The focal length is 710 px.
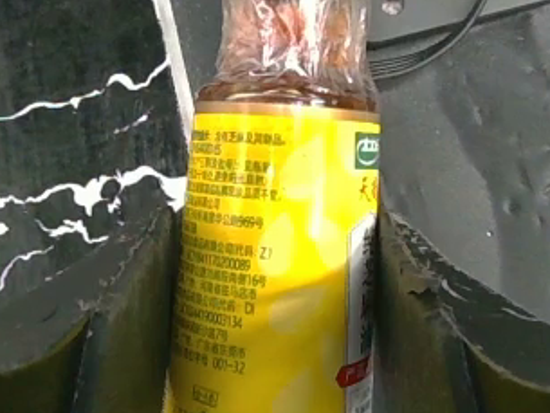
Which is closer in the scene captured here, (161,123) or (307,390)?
(307,390)

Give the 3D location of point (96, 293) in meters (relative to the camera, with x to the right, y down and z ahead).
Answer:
(-0.024, 0.011, 0.096)

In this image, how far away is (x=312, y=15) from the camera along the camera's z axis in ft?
0.406

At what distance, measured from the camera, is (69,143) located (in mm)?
217

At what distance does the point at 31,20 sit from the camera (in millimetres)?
217

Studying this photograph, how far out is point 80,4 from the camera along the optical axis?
214 millimetres

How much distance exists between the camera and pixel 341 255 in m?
0.126

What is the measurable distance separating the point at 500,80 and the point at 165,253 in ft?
0.376

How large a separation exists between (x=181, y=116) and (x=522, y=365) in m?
0.157

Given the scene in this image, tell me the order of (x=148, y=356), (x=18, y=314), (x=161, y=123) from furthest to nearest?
(x=161, y=123) > (x=148, y=356) > (x=18, y=314)

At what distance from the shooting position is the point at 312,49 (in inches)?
4.89

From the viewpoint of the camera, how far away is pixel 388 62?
0.640 ft

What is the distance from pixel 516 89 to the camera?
19.1 centimetres

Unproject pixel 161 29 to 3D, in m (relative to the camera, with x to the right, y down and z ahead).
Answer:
(-0.035, -0.054, 0.211)

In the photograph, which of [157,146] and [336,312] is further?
[157,146]

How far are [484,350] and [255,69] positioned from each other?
0.068m

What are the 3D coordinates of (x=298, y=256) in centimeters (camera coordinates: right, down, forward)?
(0.4, 0.9, 12.3)

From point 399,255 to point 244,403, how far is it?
3.7 cm

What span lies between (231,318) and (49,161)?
118 mm

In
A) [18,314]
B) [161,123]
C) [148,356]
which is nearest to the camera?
[18,314]

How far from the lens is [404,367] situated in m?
0.112

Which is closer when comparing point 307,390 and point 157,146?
point 307,390

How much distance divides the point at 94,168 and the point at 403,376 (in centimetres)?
13.3
